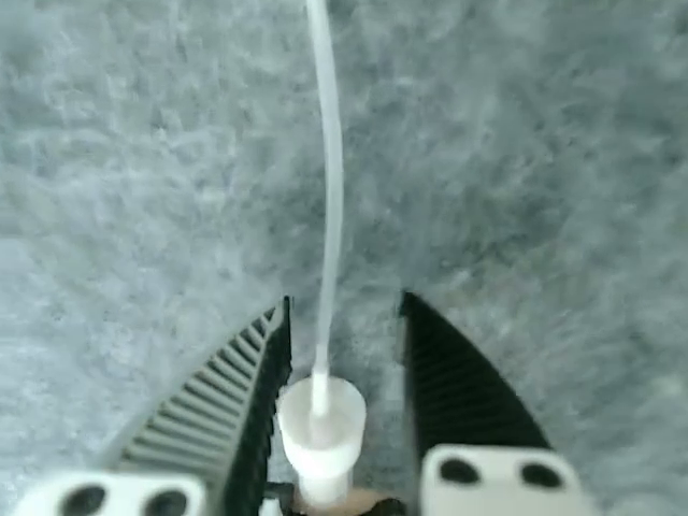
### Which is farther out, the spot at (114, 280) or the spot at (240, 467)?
the spot at (114, 280)

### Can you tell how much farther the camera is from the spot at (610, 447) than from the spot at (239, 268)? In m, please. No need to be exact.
about 0.03 metres

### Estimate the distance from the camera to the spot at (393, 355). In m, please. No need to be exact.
about 0.15 metres

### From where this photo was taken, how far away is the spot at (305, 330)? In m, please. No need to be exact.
about 0.14 metres

